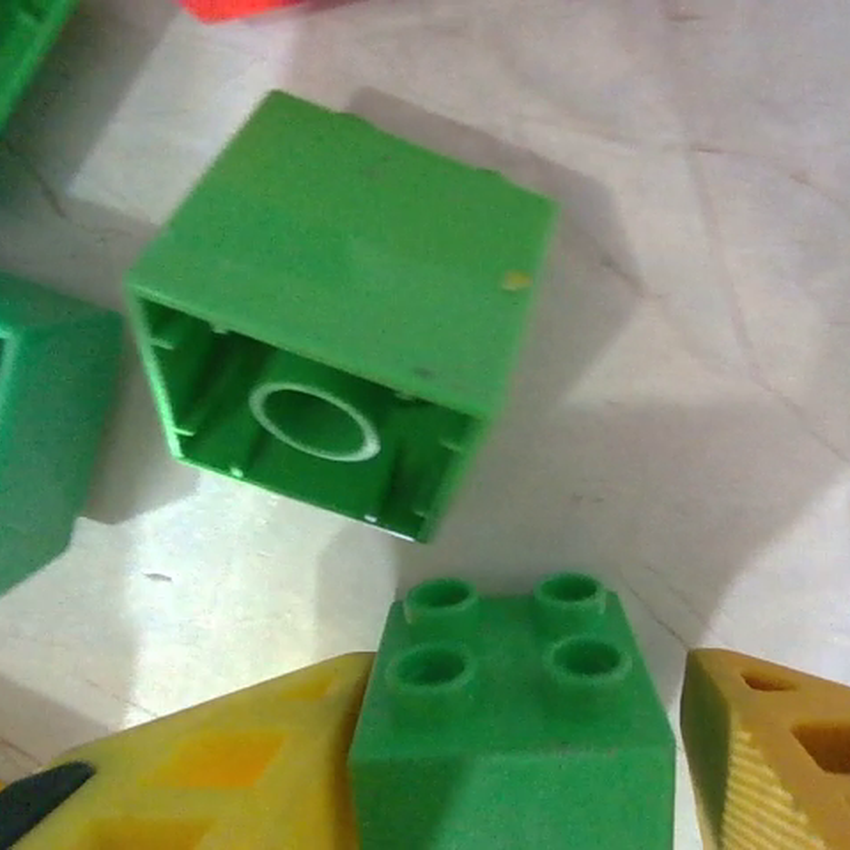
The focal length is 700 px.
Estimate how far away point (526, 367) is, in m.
0.09
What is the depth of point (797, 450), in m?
0.09
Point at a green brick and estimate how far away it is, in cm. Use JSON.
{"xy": [43, 349], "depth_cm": 6.7}
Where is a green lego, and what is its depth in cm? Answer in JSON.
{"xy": [510, 716], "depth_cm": 7.2}
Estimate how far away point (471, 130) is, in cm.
8.2
